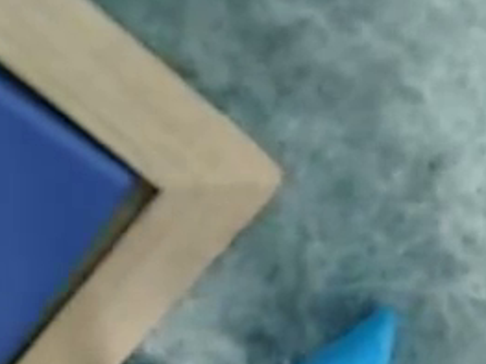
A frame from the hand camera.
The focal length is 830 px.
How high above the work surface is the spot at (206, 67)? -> 0.0 inches
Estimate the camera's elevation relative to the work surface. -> 4.0 inches
